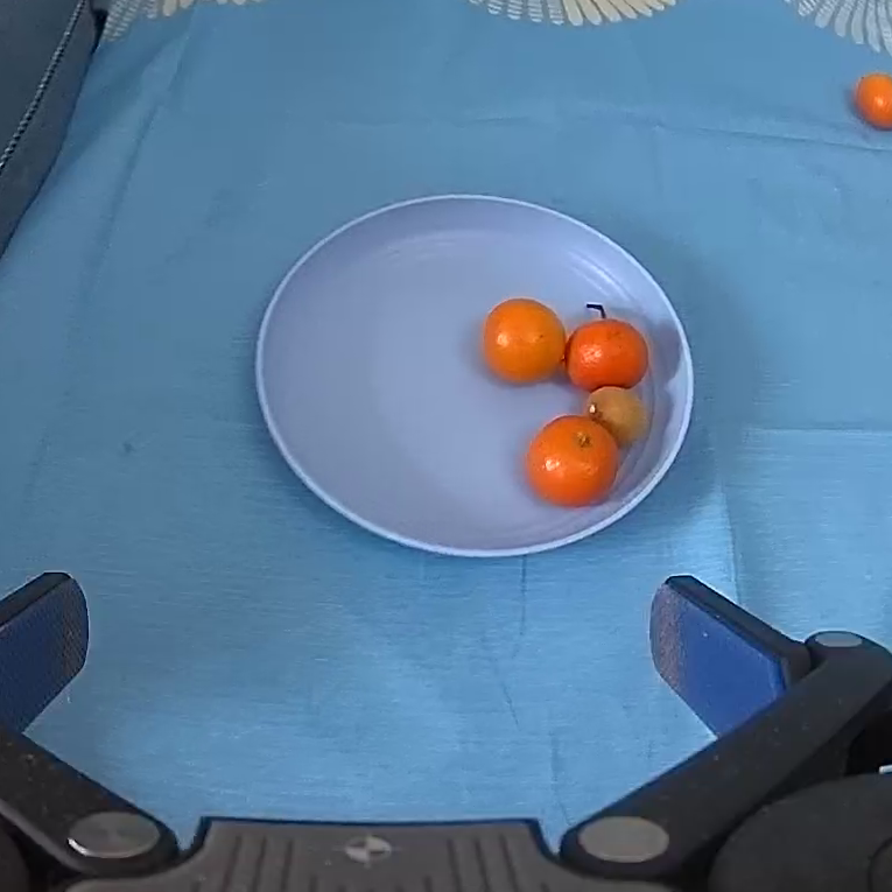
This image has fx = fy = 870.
Suppose a drawer is sized exactly for the orange @ [570, 455]. Could the pale blue plate @ [383, 401] go in it?
no
Is the pale blue plate @ [383, 401] less likely than the orange @ [570, 455] to fit entirely within the robot hand?
yes
